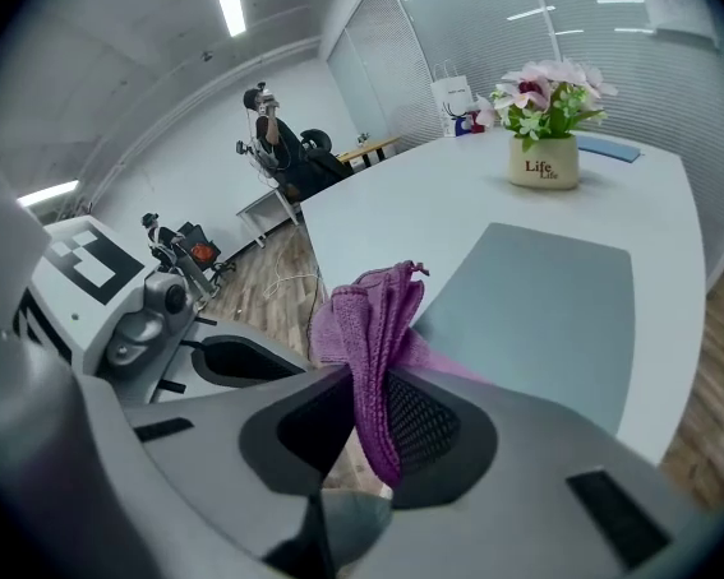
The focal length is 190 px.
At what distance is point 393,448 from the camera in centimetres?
9.3

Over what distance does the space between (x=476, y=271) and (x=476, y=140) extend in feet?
2.403

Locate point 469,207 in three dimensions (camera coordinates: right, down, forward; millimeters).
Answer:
(160, -122, 247)

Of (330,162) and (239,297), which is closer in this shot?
(330,162)

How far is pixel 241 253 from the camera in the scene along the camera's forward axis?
147.03 inches

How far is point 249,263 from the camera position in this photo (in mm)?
3097

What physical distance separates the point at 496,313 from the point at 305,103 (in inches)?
170.38

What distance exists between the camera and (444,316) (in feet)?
0.478

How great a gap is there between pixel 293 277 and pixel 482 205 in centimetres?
204.0

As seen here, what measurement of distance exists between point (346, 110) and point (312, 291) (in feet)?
11.663

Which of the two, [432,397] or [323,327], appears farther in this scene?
[323,327]

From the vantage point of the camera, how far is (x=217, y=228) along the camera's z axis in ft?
10.796

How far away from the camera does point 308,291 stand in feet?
5.756

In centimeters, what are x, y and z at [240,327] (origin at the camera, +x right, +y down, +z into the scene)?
(-9.5, 3.1, 13.8)

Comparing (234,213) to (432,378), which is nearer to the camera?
(432,378)

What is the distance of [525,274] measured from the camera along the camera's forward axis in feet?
0.431

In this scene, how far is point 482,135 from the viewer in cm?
57.1
